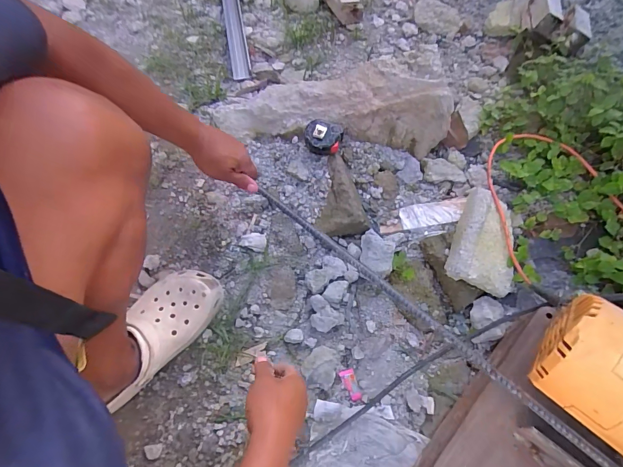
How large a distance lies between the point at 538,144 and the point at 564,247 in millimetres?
232

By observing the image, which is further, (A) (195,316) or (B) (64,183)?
(A) (195,316)

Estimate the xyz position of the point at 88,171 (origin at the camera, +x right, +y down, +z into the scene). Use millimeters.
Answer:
(-199, -56, 344)

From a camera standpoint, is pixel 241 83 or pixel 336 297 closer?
pixel 336 297

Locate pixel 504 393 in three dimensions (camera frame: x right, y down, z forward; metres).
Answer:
(0.294, 0.243, 0.524)

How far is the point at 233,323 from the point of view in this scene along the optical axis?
2.182 ft

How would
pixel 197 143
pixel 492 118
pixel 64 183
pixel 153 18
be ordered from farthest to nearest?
1. pixel 153 18
2. pixel 492 118
3. pixel 197 143
4. pixel 64 183

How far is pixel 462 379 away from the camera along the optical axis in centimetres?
61.6

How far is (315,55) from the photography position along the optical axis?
3.340 ft

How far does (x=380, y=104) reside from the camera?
773mm

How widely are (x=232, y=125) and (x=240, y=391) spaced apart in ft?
1.862

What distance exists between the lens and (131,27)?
108.8 centimetres

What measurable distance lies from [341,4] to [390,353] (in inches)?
35.42

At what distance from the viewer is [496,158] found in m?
0.811

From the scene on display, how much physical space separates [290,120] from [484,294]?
0.541 meters

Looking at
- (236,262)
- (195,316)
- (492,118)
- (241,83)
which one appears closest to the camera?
(195,316)

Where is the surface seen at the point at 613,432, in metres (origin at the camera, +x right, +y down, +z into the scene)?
(0.235, 0.156, 0.262)

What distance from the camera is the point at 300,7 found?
1085mm

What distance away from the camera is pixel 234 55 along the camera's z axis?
1.032m

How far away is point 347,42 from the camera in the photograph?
1.013m

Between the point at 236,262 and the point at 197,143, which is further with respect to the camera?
the point at 236,262

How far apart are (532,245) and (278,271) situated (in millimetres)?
505

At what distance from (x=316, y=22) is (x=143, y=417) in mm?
1054
